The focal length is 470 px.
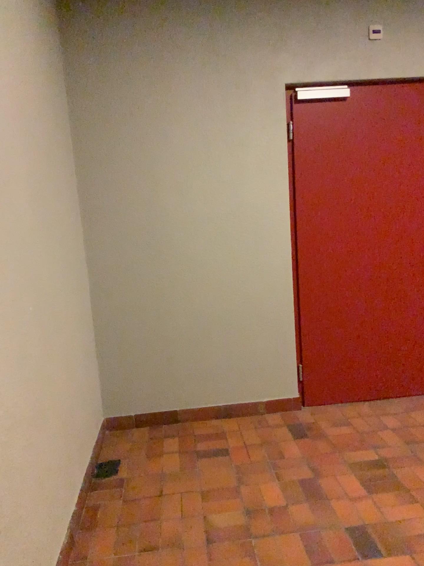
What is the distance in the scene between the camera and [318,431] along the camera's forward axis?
2961mm

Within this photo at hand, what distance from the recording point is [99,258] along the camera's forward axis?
3.04 metres

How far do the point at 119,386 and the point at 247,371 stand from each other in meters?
0.88

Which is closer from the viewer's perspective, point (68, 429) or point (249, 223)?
point (68, 429)

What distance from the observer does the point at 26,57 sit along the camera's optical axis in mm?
2049

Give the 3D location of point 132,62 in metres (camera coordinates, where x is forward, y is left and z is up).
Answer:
(2.88, 0.48, 1.32)

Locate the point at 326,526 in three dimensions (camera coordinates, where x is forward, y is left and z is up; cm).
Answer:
(208, -51, -111)

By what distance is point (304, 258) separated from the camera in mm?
3189

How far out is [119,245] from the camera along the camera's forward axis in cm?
304

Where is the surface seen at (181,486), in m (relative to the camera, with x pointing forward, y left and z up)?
(2.45, 0.16, -1.10)

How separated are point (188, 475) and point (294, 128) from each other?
87.0 inches

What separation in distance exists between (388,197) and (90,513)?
8.60 ft

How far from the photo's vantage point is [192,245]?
3.08 metres

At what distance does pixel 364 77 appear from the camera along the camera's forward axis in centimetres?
303

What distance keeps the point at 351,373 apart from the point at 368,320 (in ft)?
1.31

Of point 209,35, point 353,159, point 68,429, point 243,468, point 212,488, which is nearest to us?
point 68,429

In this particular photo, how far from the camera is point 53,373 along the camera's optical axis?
2023 millimetres

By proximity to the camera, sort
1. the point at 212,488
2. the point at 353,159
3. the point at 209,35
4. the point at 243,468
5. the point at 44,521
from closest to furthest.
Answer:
the point at 44,521 → the point at 212,488 → the point at 243,468 → the point at 209,35 → the point at 353,159

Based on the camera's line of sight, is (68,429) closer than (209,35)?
Yes

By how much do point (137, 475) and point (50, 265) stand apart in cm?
127

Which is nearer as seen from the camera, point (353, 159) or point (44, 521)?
point (44, 521)

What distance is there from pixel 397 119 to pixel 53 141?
219cm

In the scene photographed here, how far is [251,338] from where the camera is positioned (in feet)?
10.5
